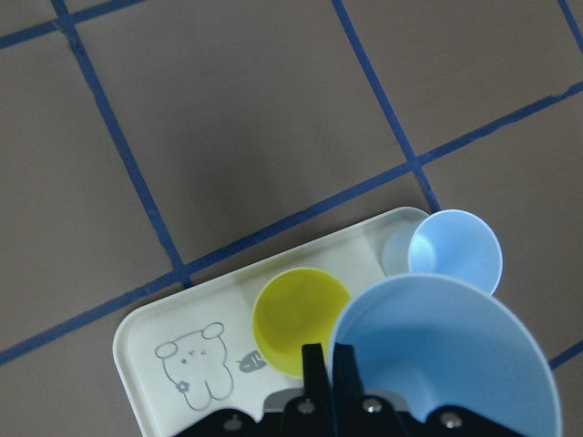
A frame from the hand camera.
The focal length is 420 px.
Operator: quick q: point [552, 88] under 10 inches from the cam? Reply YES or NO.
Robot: NO
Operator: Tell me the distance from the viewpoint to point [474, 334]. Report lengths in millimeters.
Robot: Somewhere near 180 millimeters.
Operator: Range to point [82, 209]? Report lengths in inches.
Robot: Approximately 14 inches.
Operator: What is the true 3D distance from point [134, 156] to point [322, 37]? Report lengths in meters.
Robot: Best guess: 0.21 meters.
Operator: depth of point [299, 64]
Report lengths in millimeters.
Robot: Around 398 millimeters.
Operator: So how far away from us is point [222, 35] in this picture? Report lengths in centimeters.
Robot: Roughly 39 centimeters from the viewpoint.
